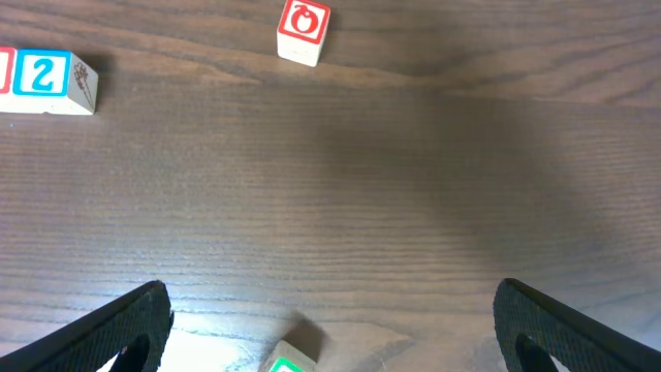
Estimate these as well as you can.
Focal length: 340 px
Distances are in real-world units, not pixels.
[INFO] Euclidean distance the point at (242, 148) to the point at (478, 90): 18.7 centimeters
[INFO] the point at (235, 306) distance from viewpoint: 21.9 centimeters
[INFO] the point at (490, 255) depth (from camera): 24.4 centimeters
